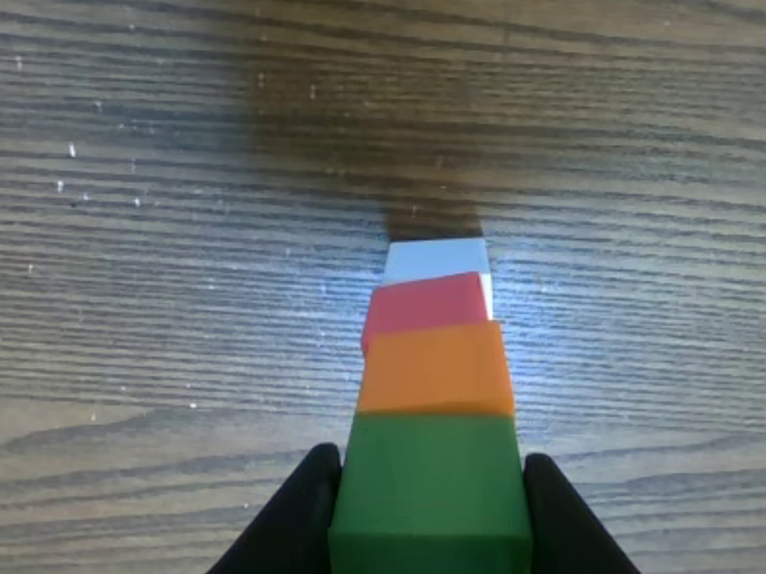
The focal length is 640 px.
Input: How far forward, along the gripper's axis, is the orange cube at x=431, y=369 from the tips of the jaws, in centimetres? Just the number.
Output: 2.0
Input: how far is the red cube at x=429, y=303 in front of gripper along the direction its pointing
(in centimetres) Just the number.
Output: 4.5
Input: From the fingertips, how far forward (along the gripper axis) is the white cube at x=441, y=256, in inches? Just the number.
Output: 2.8
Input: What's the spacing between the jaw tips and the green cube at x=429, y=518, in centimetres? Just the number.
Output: 1.7
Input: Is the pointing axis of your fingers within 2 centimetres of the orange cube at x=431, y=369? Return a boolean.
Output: true
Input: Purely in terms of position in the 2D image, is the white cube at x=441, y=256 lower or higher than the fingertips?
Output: higher
